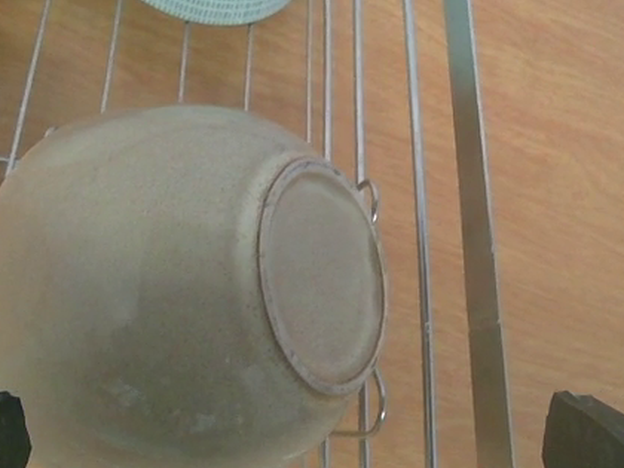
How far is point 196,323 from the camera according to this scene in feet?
0.402

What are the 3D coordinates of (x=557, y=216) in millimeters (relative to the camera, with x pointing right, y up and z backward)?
(146, 11, -355)

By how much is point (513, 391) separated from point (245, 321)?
0.223 meters

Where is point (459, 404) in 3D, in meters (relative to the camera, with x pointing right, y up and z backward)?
(0.071, -0.083, -0.288)

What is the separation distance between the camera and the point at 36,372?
0.122 meters

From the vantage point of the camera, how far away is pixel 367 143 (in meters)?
0.314

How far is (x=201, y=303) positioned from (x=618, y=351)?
0.987 feet

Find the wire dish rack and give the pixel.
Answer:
[422, 165]

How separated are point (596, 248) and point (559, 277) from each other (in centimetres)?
4.0

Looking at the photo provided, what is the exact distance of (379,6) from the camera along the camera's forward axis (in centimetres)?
34.8

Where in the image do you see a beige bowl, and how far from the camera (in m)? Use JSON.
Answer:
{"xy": [153, 299], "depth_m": 0.121}

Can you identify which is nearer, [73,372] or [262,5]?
[73,372]

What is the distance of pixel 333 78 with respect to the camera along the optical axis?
1.042ft

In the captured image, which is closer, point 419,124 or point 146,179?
point 146,179

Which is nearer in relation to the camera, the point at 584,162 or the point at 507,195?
the point at 507,195

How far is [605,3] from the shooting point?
44.4 cm

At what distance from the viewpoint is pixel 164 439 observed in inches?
4.98

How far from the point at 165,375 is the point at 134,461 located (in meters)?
0.023

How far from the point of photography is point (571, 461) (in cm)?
9.0
